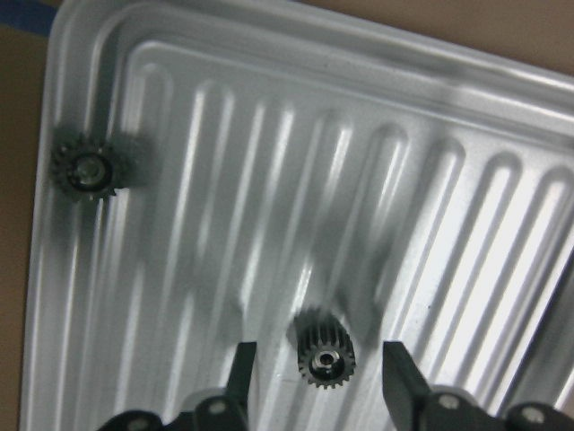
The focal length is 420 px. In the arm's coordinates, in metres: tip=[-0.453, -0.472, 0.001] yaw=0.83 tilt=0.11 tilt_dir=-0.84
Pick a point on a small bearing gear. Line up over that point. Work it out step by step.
Small bearing gear: pixel (322, 356)
Spot straight below the gripper: (319, 365)
Gap right in the picture ≈ 0.001 m
Gap up in the picture ≈ 0.005 m
Picture right, in the arm's axes = (cos(yaw), sin(yaw)) = (cos(0.83), sin(0.83)) = (0.675, 0.738)
Picture up, in the arm's axes = (-sin(yaw), cos(yaw)) = (-0.738, 0.675)
Move = gap right · picture right + gap up · picture up = 0.001 · (0.675, 0.738) + 0.005 · (-0.738, 0.675) = (-0.003, 0.004) m
Goal = tip + move = (-0.453, -0.472) + (-0.003, 0.004) = (-0.456, -0.468) m
Distance to move = √((-0.003)² + 0.004²) = 0.005 m
Lined up before moving (within 0.02 m)? 0.005 < 0.02, so yes
